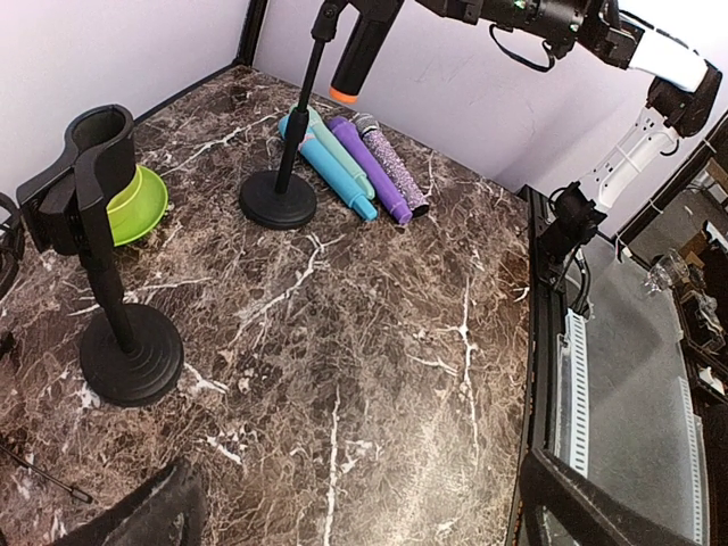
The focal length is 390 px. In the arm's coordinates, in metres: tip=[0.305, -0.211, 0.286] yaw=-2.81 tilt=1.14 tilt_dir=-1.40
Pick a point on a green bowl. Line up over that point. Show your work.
Green bowl: pixel (127, 228)
Where the gripper would land: (261, 522)
Error right in the image: about -0.206 m
Error up in the image: about 0.292 m
Image right, in the arm's axes = (cos(yaw), sin(yaw)) = (cos(-2.81), sin(-2.81)) = (-0.946, -0.326)
Image up, in the arm's axes = (-sin(yaw), cos(yaw)) = (0.326, -0.946)
Move = error right * image right + error up * image up = -0.206 * (-0.946, -0.326) + 0.292 * (0.326, -0.946) = (0.290, -0.209) m
New position = tip + move = (0.305, -0.211) + (0.290, -0.209) = (0.595, -0.420) m
Distance to move = sqrt(0.290^2 + (-0.209)^2) = 0.357 m
Lined up before the move (within 0.02 m)? 0.357 >= 0.02, so no
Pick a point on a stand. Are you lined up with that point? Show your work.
Stand: pixel (132, 353)
Where the gripper would land: (261, 522)
Error right in the image: about -0.144 m
Error up in the image: about 0.133 m
Image right, in the arm's axes = (cos(yaw), sin(yaw)) = (cos(-2.81), sin(-2.81)) = (-0.946, -0.326)
Image up, in the arm's axes = (-sin(yaw), cos(yaw)) = (0.326, -0.946)
Move = error right * image right + error up * image up = -0.144 * (-0.946, -0.326) + 0.133 * (0.326, -0.946) = (0.180, -0.079) m
New position = tip + move = (0.305, -0.211) + (0.180, -0.079) = (0.485, -0.290) m
Distance to move = sqrt(0.180^2 + (-0.079)^2) = 0.197 m
Lined up (within 0.02 m)? 0.197 >= 0.02, so no
